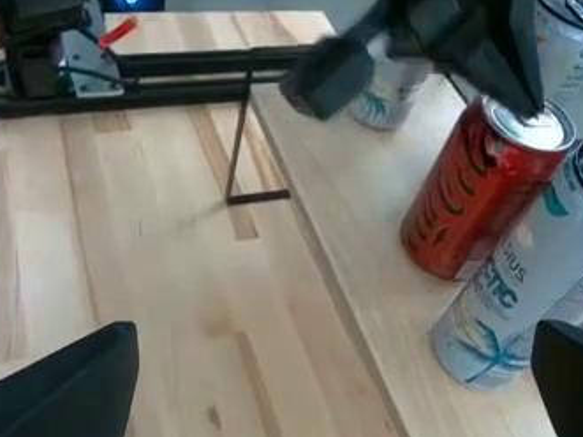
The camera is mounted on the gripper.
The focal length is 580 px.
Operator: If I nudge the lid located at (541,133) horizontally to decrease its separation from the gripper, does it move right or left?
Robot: Left
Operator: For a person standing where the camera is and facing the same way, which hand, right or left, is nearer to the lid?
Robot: Right
